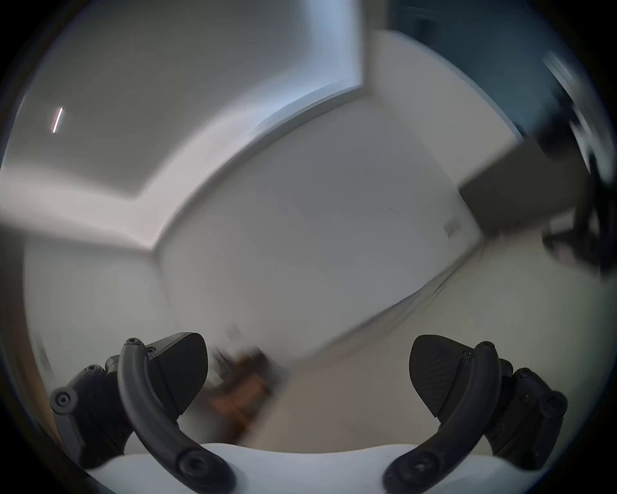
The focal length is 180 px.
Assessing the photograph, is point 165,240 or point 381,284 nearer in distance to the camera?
point 381,284

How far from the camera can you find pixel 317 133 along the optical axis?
61.66 inches

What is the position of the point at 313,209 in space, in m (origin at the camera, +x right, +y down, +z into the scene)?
(0.036, -0.323, 1.504)

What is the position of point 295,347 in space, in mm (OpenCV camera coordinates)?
(-119, 863, 1431)

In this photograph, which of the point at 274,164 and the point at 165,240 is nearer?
the point at 274,164

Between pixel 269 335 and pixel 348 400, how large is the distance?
42.54 inches

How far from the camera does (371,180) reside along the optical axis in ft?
4.631

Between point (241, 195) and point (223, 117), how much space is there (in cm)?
92.3

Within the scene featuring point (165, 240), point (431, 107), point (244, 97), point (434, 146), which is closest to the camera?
point (431, 107)

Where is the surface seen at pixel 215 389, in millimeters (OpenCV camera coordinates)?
(-668, 1017, 933)

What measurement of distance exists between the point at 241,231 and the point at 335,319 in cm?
115.2

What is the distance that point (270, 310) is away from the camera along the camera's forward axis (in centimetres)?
151.1

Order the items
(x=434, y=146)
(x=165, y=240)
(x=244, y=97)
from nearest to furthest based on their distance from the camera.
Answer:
(x=434, y=146) < (x=244, y=97) < (x=165, y=240)

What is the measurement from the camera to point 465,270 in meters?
0.919

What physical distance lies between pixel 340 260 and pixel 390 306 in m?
0.541

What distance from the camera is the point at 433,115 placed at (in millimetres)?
1004

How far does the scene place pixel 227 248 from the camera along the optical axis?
1.670 meters

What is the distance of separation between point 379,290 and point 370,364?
2.222ft

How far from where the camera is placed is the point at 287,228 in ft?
5.055

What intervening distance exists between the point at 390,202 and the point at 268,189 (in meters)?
1.082

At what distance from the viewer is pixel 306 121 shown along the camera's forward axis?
5.209 feet

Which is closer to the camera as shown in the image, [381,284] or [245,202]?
[381,284]

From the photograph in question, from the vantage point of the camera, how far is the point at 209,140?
1626 mm
